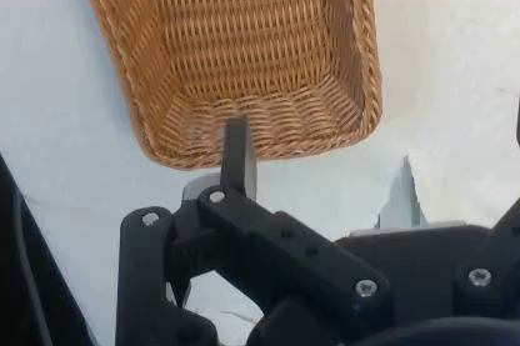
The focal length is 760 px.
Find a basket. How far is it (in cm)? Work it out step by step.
Position in the image: (235, 10)
Edges: (107, 39), (372, 23)
Apparent span = √((372 − 107)² + (39 − 23)²) = 265 px
True span ≈ 18.6 cm
Distance = focal length × true span ÷ apparent span = 760 × 18.6 ÷ 265 = 53.3 cm
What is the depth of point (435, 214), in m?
0.744
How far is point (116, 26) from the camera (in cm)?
52.9
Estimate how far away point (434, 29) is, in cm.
60.0
